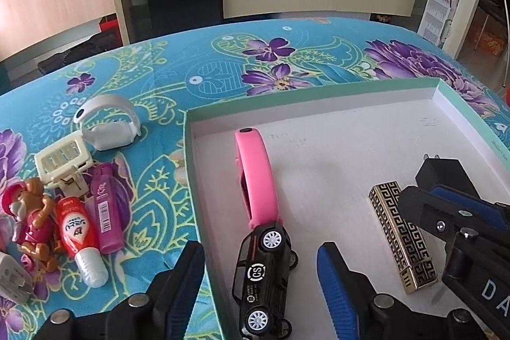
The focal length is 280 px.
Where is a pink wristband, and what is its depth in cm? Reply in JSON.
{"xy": [255, 183], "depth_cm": 15.1}
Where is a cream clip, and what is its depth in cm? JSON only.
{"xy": [63, 158], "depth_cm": 19.4}
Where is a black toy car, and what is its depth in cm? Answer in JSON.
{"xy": [264, 291], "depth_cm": 12.8}
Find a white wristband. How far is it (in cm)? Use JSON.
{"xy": [108, 124], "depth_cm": 23.2}
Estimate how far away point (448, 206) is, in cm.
10.6
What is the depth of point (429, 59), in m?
0.353
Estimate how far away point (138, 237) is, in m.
0.180
